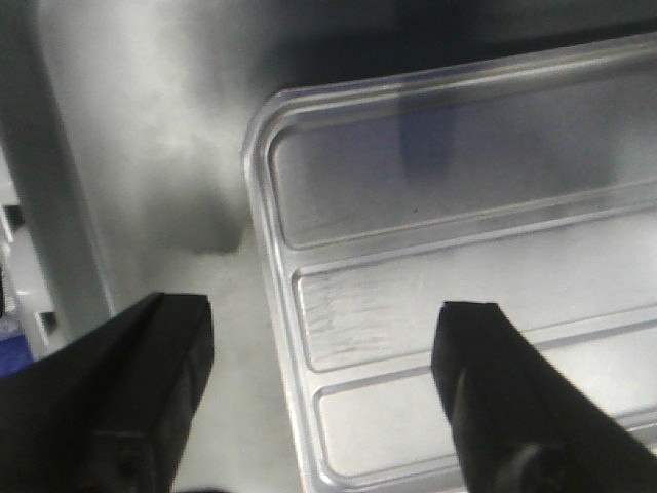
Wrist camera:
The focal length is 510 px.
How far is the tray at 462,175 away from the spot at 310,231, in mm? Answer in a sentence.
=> The estimated distance from the spot at 310,231 to the tray at 462,175 is 47 mm.
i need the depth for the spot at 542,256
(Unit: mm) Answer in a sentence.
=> Along the camera's viewing axis, the spot at 542,256 is 159 mm out.
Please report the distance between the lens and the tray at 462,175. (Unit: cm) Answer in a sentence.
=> The tray at 462,175 appears at a camera distance of 14.8 cm.
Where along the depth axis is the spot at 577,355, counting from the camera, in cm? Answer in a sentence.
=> The distance from the camera to the spot at 577,355 is 16.9 cm.
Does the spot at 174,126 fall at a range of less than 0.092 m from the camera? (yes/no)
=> no
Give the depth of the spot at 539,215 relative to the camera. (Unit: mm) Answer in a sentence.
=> The z-distance from the camera to the spot at 539,215 is 155 mm.
